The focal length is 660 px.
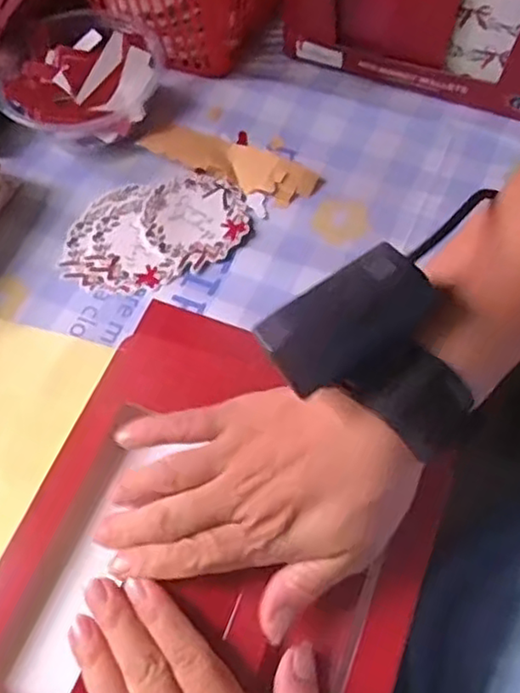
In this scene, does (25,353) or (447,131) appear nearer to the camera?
(25,353)

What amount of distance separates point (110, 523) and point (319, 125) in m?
0.31

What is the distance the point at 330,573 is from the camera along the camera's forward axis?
29.5cm

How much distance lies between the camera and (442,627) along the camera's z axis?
0.44 m

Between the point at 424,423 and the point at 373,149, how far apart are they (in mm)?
245

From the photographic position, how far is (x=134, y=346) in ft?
1.24

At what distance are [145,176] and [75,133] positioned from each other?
0.182 ft

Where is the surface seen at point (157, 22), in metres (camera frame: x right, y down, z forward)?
(-0.073, -0.230, 0.467)

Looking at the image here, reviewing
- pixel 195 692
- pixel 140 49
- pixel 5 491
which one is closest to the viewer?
pixel 195 692

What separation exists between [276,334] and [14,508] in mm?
198

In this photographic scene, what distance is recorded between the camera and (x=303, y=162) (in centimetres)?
45.3

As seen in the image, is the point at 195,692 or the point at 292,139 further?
the point at 292,139

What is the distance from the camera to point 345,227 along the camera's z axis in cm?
42.1

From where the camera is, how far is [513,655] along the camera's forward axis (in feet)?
1.14

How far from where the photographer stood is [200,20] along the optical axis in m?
0.45

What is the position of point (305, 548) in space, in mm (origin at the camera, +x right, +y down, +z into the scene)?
(20, 89, 290)

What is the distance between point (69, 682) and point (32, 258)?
0.814 feet

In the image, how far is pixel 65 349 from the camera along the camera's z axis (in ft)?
1.29

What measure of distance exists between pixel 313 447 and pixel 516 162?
27.7 centimetres

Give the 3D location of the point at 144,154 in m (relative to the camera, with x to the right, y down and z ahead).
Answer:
(-0.080, -0.132, 0.452)

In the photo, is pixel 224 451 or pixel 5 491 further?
pixel 5 491

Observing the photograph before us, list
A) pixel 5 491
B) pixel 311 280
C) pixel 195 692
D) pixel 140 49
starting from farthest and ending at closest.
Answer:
pixel 140 49, pixel 311 280, pixel 5 491, pixel 195 692

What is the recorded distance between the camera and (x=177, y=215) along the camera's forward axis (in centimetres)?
43.1
